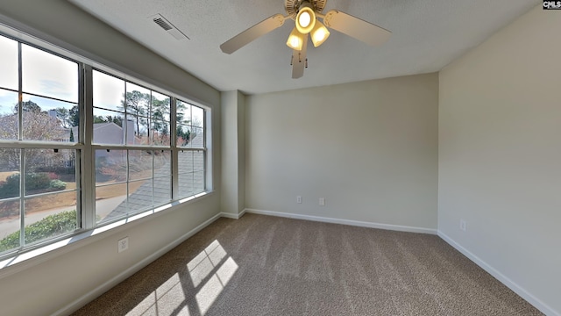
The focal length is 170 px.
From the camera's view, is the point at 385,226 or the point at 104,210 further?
the point at 385,226

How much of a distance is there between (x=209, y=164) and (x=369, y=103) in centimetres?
287

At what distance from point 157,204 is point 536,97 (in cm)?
380

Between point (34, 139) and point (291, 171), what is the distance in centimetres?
279

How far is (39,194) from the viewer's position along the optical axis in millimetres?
1250

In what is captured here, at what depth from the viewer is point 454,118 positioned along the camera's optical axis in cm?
222

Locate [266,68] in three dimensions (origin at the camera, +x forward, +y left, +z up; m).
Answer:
(2.36, 0.18, 1.20)

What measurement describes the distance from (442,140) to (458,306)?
78.0 inches

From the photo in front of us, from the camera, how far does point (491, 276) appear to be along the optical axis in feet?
5.65

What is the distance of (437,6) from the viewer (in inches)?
53.9

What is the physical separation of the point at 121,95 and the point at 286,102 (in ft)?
7.42

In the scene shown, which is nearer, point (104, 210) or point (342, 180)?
point (104, 210)

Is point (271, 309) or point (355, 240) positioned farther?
point (355, 240)

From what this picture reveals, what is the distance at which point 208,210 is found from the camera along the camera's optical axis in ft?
9.60

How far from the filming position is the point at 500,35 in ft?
5.37

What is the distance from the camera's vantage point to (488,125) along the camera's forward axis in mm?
1783

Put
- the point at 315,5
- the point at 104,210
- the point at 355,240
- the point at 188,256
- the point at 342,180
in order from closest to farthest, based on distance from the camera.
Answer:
the point at 315,5 < the point at 104,210 < the point at 188,256 < the point at 355,240 < the point at 342,180

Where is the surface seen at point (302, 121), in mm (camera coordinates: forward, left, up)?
(3113, -399, 650)

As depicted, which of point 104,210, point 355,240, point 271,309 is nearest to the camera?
point 271,309

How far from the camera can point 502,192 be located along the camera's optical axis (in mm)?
1654

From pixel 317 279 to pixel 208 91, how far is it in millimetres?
3014

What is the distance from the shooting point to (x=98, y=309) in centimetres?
137

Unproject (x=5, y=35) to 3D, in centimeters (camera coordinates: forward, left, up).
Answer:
(112, 176, 78)
